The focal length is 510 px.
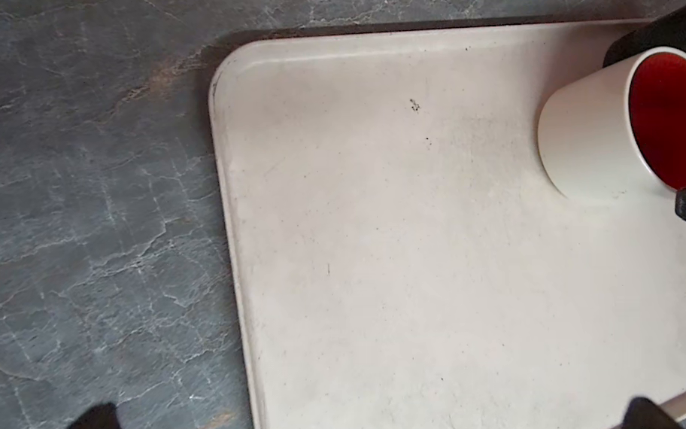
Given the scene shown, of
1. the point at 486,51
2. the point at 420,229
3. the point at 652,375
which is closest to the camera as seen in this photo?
the point at 420,229

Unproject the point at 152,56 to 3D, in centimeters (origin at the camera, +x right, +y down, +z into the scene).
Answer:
(-10.3, -8.2, 27.4)

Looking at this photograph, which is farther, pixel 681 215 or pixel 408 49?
pixel 408 49

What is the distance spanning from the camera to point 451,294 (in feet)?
1.053

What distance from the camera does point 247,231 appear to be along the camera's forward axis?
283 millimetres

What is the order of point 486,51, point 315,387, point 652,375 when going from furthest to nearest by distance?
point 652,375, point 486,51, point 315,387

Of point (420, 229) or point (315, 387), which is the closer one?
point (315, 387)

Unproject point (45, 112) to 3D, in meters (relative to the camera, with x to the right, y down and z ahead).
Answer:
(-0.148, -0.049, 0.258)

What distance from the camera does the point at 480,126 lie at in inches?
13.20

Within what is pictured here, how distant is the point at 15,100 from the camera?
0.254m

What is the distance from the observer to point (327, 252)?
297mm

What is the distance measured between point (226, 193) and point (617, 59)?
0.981ft

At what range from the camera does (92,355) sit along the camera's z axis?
0.261m

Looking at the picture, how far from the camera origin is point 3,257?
25.1 centimetres

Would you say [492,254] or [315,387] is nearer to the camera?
[315,387]

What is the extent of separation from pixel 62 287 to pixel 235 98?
121 millimetres

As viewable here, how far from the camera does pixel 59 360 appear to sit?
0.257 meters

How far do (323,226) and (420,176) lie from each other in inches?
2.74

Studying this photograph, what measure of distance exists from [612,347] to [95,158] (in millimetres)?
346

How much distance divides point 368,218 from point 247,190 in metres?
0.073

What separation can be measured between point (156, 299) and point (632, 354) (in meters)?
0.317

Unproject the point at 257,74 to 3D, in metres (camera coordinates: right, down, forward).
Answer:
(-0.049, -0.077, 0.289)

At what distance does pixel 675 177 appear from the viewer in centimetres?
31.7
